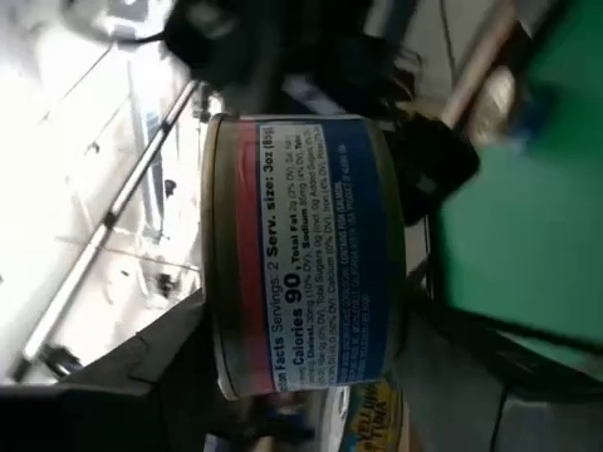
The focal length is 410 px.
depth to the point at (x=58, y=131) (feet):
10.1
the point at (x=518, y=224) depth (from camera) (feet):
1.5
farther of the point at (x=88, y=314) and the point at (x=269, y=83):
point at (x=88, y=314)
